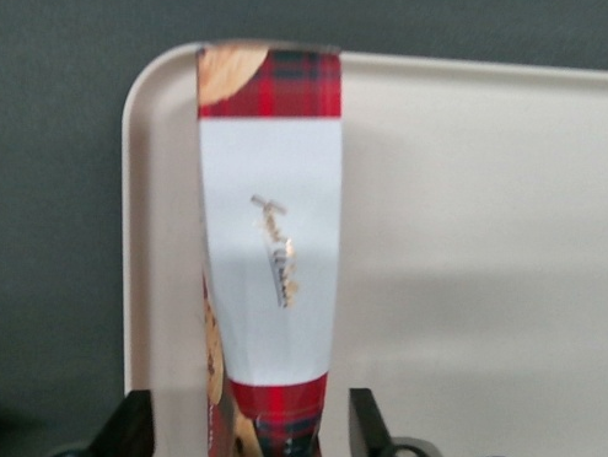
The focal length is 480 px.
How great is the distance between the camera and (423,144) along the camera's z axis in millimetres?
219

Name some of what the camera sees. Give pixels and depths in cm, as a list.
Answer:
- red box (279,290): 11.7 cm
- tray (499,254): 23.1 cm

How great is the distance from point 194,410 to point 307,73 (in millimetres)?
164

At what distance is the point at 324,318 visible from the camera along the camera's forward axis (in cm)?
12.1

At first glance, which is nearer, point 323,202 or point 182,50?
point 323,202

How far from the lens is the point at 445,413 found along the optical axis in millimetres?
235

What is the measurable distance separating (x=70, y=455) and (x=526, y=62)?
0.764ft

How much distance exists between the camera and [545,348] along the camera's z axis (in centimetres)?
24.1

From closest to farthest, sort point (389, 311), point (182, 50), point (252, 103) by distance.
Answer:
point (252, 103) < point (182, 50) < point (389, 311)

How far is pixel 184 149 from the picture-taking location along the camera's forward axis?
20.1 cm

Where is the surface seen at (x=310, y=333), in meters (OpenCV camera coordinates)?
(0.001, 0.027, 0.120)

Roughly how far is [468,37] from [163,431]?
8.83 inches

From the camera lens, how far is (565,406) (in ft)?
0.81

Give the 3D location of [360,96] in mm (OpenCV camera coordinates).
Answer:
(24, -58, 212)

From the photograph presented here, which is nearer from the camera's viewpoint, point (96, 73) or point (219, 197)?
point (219, 197)

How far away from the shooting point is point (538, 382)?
9.52 inches

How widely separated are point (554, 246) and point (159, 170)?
189 millimetres

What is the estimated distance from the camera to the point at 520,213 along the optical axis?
0.757 feet
